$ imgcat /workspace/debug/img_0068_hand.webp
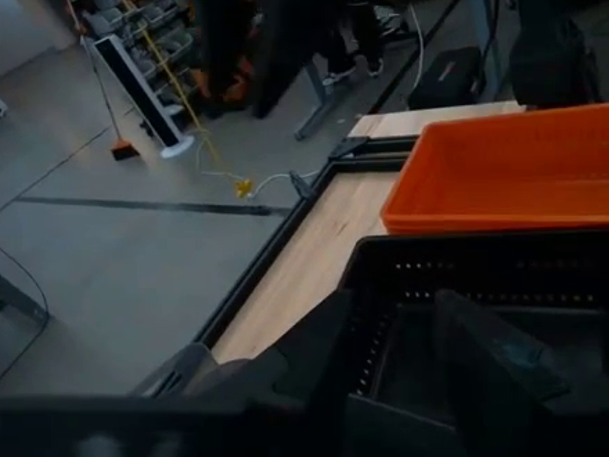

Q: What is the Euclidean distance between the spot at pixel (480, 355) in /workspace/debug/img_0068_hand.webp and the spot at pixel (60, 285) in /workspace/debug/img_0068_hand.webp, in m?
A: Roughly 3.05 m.
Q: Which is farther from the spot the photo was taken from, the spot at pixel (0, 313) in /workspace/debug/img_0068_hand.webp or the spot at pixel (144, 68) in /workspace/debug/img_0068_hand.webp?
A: The spot at pixel (144, 68) in /workspace/debug/img_0068_hand.webp.
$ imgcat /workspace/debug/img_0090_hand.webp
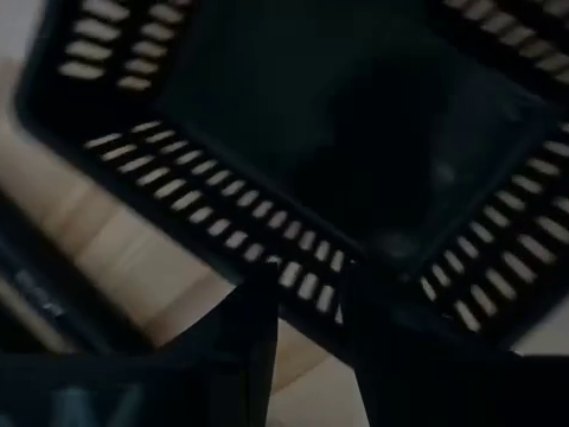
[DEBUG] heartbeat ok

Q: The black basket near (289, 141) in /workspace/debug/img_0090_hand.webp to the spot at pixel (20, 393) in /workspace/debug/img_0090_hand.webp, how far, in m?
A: Roughly 0.13 m.
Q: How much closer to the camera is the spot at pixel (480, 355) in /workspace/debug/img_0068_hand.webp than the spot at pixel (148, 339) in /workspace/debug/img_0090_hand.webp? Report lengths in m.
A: 0.11 m.
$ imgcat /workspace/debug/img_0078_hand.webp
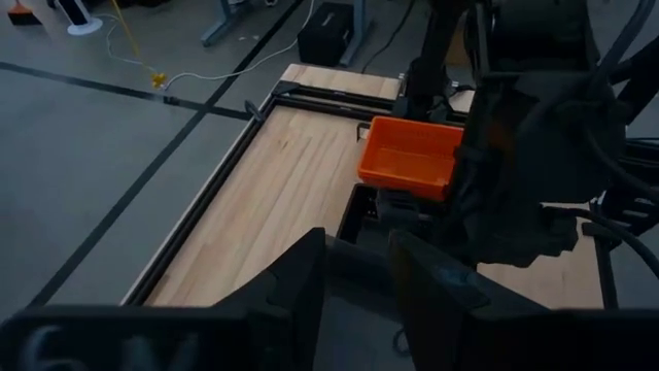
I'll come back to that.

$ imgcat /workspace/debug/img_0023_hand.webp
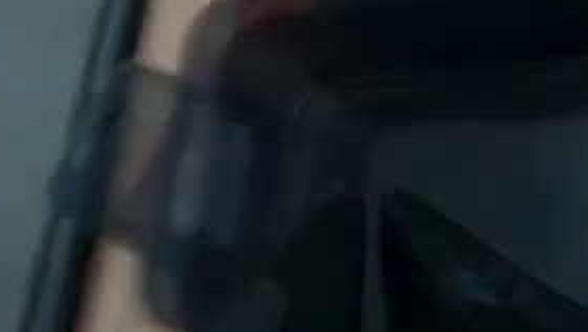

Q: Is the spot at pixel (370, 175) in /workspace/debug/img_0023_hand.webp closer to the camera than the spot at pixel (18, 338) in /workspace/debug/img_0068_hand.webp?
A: Yes.
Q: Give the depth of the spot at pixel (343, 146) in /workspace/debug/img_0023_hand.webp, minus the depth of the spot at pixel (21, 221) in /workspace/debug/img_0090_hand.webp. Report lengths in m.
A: 0.17 m.
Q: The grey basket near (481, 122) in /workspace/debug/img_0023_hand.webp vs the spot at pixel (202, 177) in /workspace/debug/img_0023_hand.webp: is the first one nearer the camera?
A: No.
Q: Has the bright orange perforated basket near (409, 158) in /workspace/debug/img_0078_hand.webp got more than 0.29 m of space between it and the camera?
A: Yes.
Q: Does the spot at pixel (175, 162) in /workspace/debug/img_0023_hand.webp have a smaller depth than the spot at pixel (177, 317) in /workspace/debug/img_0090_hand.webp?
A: No.
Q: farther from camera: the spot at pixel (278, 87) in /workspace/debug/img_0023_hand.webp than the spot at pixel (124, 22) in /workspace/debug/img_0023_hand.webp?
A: No.
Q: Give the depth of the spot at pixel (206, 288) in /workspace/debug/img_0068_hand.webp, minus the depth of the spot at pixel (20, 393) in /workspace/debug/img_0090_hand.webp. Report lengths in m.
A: 2.12 m.
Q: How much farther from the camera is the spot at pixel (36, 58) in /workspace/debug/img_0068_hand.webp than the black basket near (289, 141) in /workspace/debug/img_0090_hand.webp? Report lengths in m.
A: 5.33 m.
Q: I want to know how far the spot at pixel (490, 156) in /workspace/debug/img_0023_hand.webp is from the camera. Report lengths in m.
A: Roughly 0.32 m.
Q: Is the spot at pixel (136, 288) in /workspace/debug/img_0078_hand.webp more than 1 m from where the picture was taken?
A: No.
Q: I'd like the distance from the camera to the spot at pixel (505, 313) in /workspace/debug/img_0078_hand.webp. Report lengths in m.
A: Roughly 0.06 m.
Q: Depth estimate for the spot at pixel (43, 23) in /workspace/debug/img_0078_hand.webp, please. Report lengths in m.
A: Roughly 2.98 m.
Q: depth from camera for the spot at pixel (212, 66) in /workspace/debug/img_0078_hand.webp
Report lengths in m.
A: Roughly 2.52 m.
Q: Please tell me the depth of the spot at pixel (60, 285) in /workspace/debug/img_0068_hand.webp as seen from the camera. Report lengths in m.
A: Roughly 2.76 m.
